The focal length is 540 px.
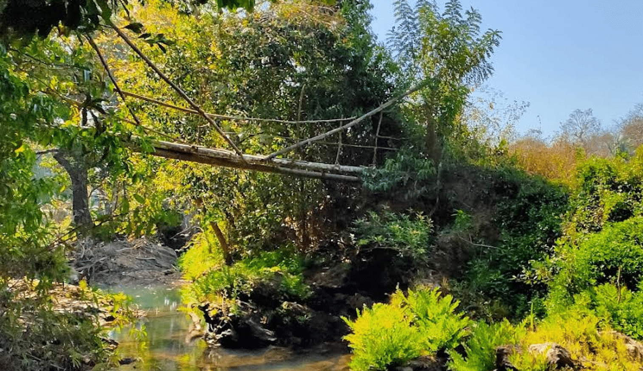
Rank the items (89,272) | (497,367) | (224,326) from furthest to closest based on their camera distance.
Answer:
(89,272) → (224,326) → (497,367)

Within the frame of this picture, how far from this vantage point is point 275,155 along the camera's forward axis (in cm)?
767

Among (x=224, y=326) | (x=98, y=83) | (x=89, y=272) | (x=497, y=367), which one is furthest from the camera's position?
(x=89, y=272)

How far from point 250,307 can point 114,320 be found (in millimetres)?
3480

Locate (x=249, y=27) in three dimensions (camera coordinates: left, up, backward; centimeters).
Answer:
(121, 267, -913)

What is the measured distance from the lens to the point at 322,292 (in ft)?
28.8

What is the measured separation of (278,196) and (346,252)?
177cm

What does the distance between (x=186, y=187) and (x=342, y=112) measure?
3412 millimetres

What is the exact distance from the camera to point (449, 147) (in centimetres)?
888

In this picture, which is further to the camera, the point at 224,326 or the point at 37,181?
the point at 224,326

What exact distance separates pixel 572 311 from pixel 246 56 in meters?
6.41

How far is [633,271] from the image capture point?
5.68 meters

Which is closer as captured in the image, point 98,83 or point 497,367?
point 98,83

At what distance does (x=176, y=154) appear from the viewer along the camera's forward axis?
22.2ft

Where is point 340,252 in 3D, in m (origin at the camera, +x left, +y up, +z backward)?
(-0.33, -1.19, -9.57)

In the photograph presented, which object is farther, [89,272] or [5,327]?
[89,272]

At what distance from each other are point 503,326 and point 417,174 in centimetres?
363

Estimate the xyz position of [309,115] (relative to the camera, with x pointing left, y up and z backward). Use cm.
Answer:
(21, 122, -949)

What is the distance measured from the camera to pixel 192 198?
1076 centimetres

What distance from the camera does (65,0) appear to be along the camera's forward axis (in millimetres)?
1543

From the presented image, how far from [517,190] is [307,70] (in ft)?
13.0

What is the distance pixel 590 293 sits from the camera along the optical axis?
568 cm

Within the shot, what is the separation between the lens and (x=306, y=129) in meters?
9.81
